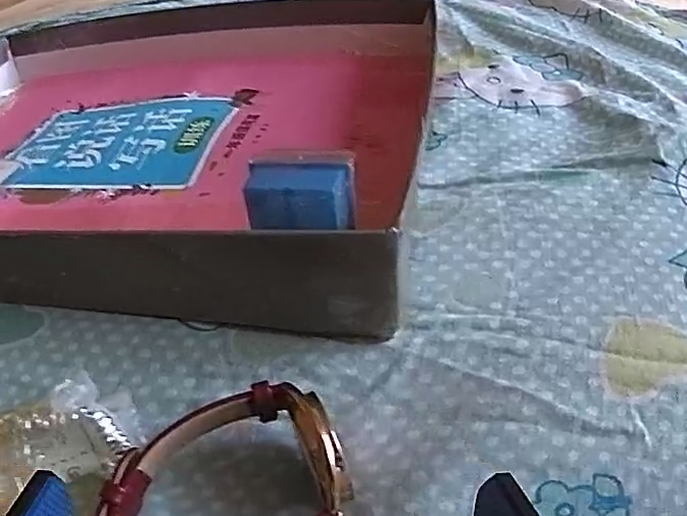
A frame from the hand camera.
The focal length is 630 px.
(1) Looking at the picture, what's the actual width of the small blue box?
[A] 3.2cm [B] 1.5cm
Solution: A
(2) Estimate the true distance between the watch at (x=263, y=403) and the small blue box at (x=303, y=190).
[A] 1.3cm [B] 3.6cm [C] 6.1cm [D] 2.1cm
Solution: C
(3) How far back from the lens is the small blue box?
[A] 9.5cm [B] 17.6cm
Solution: B
